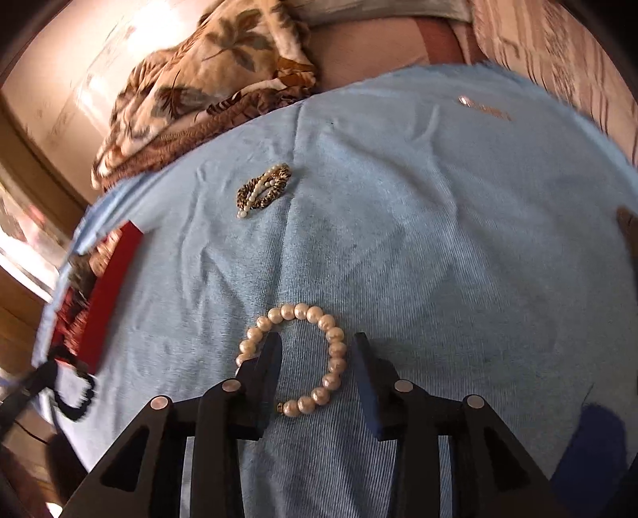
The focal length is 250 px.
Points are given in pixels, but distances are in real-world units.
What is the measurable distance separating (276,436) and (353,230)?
0.469ft

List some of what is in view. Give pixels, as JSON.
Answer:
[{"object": "white pearl bracelet", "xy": [297, 313]}]

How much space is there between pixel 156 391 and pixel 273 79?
560mm

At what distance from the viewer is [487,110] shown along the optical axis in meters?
0.196

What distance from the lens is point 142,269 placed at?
26.2 cm

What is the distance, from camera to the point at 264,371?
0.278 feet

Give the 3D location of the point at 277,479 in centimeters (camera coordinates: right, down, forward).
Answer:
(-2.0, 11.0, 9.6)

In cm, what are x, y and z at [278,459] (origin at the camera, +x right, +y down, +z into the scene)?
(-2.0, 9.9, 10.3)

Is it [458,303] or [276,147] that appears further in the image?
[276,147]

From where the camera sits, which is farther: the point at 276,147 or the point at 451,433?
the point at 276,147

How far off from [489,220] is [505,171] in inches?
2.60

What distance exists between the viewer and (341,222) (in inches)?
7.08

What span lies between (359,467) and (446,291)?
10.3 cm

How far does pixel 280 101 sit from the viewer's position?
412mm

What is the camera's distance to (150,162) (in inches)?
19.51

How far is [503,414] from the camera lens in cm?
7.5

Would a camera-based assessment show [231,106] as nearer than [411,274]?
No

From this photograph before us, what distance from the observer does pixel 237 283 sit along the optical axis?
0.607ft
